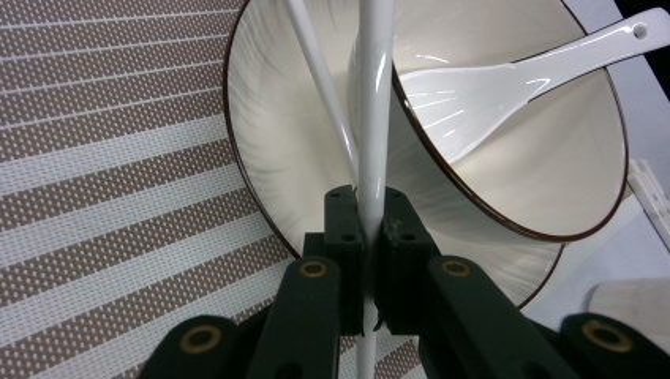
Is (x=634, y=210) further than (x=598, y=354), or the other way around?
(x=634, y=210)

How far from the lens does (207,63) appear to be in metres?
0.152

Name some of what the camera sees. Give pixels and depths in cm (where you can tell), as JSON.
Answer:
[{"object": "bowl", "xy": [508, 158], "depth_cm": 16.9}, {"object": "white spoon", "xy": [508, 82], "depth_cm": 14.5}, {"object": "white chopstick", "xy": [375, 95]}, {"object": "plate", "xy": [271, 133], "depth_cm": 14.2}]

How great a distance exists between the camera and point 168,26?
149mm

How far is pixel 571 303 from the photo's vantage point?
0.673 ft

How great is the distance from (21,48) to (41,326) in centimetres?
9.9

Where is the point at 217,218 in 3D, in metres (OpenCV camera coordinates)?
(-0.047, 0.011, 0.136)

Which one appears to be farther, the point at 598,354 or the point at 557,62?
the point at 557,62

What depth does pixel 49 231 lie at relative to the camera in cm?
11.3

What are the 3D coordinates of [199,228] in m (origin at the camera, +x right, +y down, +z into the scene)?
(-0.052, 0.015, 0.132)

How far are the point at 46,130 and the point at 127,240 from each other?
0.048 m

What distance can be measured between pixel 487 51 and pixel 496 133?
0.131 feet

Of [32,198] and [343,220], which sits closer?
[343,220]

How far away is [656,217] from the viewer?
26.3 cm

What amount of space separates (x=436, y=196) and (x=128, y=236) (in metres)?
0.107

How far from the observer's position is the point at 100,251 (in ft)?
0.385

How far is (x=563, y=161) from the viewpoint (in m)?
0.150

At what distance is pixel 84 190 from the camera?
120 mm
